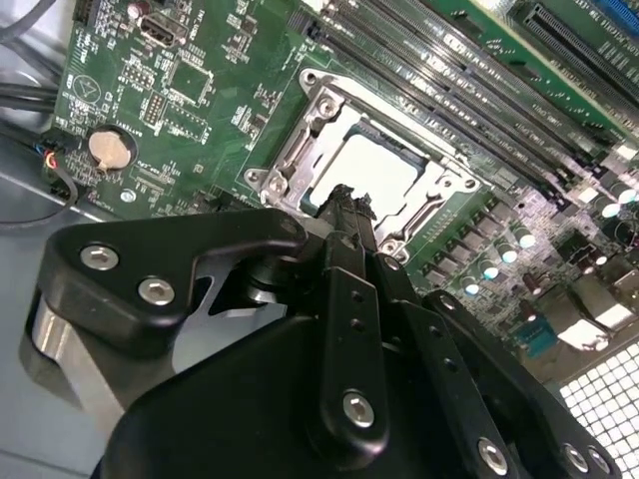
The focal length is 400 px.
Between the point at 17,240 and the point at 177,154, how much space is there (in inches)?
3.21

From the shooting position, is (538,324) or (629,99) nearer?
(629,99)

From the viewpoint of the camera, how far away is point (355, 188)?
19.4 cm

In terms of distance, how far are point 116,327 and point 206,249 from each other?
2.5cm

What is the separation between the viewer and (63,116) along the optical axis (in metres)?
0.187

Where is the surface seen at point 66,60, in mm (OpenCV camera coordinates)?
(-111, -79, 173)

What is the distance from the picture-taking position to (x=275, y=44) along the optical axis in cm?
16.6

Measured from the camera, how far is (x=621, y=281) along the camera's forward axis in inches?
8.29

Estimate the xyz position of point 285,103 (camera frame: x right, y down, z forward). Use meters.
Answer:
(-0.015, -0.061, 0.180)

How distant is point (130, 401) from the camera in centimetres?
6.2

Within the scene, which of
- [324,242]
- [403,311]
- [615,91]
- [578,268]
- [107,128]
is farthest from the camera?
[578,268]

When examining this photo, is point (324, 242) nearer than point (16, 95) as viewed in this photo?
Yes

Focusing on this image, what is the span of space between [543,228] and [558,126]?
0.058 meters

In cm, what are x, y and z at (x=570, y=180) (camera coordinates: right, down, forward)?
(11.8, -2.7, 18.2)

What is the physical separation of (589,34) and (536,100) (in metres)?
0.030

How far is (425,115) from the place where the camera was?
0.179 metres

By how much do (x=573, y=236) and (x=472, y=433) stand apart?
0.188m

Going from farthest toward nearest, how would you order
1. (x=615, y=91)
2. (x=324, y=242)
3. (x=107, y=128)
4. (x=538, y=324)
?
(x=538, y=324), (x=107, y=128), (x=615, y=91), (x=324, y=242)

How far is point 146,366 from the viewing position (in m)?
0.068

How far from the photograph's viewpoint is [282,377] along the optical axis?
2.78 inches

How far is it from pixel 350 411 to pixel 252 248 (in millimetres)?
47

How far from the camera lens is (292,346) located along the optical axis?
0.257 feet
